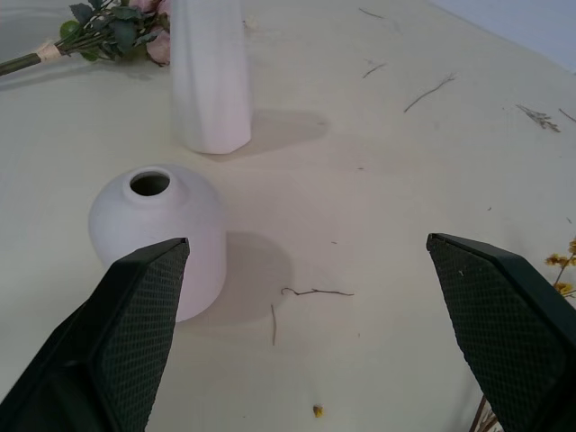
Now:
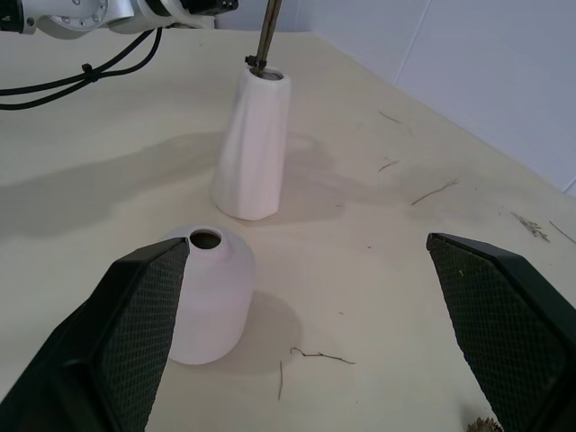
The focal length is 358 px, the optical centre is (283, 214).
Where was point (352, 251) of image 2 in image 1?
[341, 172]
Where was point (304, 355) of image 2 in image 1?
[297, 293]
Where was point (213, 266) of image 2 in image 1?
[166, 214]
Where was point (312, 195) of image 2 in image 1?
[290, 116]
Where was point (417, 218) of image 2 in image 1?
[411, 125]
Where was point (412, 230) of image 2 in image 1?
[406, 140]
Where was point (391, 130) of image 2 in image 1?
[375, 29]
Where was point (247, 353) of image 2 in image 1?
[234, 300]
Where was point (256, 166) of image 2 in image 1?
[216, 88]
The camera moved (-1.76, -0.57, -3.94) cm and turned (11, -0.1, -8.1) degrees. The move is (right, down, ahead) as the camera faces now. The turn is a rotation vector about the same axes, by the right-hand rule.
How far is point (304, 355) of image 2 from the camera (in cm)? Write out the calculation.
In image 1: (297, 293)
Lens distortion: small
Corrected for the turn = (297, 293) rotated by (-11, 0.1, 8.1) degrees = (281, 370)
Shift in x = 281 - 304 = -23 px
Pixels from centre = 281 - 283 = -2 px
Depth = (focal length × move right - pixels from centre × move ahead) / shift = (358 × (-1.76) - (-2) × (-3.94)) / (-23) = (-630.08 - 7.88) / (-23) = -637.96 / (-23) = 27.7 cm
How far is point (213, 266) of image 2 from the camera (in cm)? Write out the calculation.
In image 1: (166, 214)
Lens distortion: small
Corrected for the turn = (166, 214) rotated by (-11, 0.1, 8.1) degrees = (161, 266)
Shift in x = 161 - 213 = -52 px
Pixels from centre = 161 - 283 = -122 px
Depth = (focal length × move right - pixels from centre × move ahead) / shift = (358 × (-1.76) - (-122) × (-3.94)) / (-52) = (-630.08 - 480.68) / (-52) = -1110.76 / (-52) = 21.4 cm
